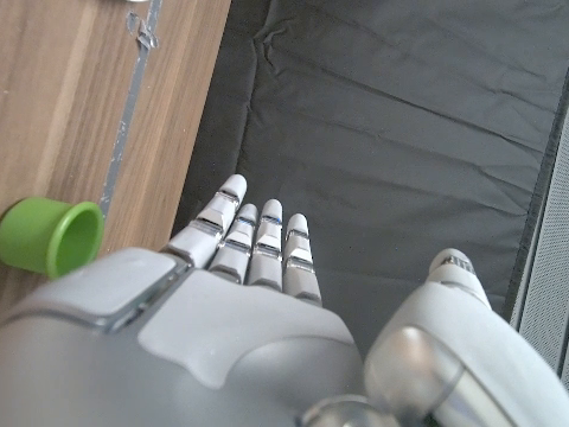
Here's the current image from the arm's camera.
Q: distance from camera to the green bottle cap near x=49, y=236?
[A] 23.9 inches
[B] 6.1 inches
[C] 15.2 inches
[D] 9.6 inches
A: B
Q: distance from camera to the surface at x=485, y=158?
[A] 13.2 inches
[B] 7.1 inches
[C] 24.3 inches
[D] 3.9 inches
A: C
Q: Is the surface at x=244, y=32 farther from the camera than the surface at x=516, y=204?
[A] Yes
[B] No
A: B
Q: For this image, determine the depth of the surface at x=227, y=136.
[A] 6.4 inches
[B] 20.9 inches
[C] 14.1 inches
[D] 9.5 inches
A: B
